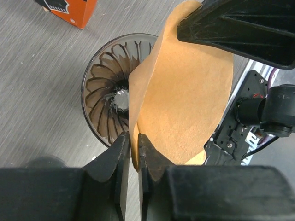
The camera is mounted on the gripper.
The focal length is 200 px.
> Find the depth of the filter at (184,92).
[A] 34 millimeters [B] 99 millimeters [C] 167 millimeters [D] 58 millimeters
[C] 167 millimeters
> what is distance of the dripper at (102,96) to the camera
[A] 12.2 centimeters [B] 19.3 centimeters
[B] 19.3 centimeters
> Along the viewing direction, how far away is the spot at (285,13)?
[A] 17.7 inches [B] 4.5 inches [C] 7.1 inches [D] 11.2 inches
[B] 4.5 inches
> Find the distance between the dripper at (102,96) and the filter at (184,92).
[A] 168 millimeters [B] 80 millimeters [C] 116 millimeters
[B] 80 millimeters
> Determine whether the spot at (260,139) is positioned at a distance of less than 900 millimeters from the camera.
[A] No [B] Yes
[B] Yes
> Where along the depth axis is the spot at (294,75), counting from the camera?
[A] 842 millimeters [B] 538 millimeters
[B] 538 millimeters
